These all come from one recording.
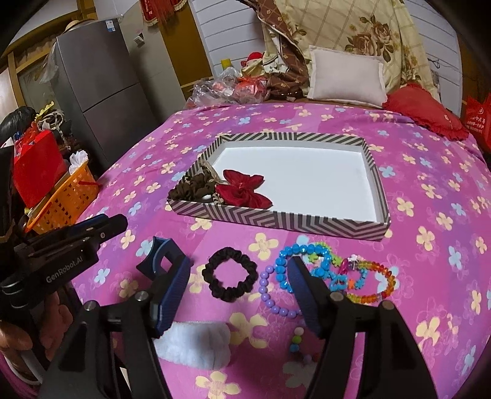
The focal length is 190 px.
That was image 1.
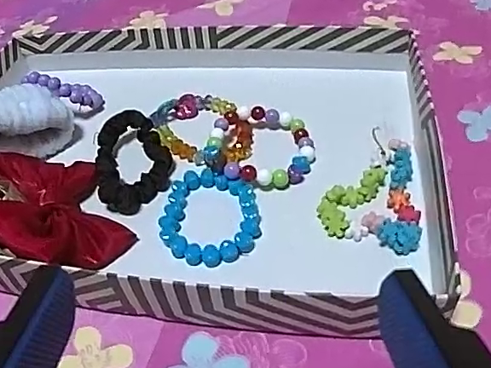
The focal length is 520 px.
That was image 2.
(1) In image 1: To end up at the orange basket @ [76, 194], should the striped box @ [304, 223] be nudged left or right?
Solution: left
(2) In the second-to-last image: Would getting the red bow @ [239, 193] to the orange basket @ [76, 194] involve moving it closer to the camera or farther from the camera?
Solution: farther
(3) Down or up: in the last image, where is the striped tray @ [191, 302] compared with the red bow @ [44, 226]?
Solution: down
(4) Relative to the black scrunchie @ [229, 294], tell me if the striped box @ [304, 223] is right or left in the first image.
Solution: right
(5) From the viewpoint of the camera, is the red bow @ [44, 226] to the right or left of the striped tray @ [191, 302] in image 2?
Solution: left
